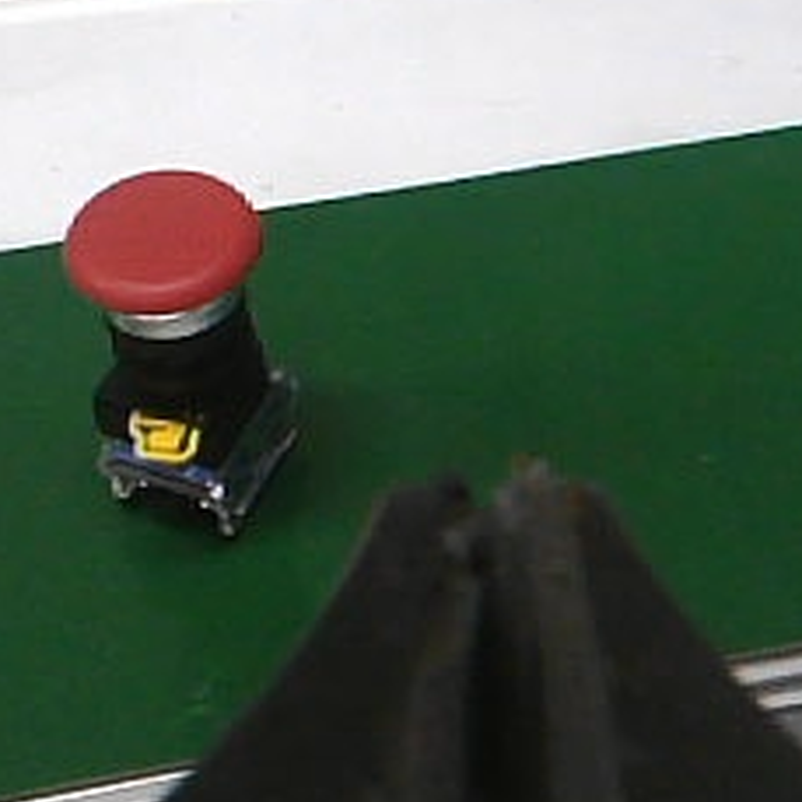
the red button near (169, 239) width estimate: 0.037 metres.
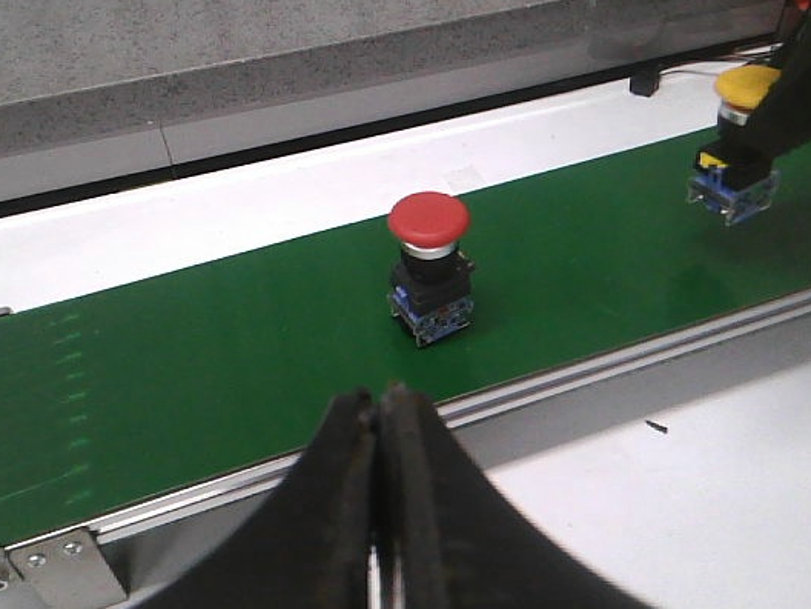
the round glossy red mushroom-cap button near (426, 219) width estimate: 0.037 metres.
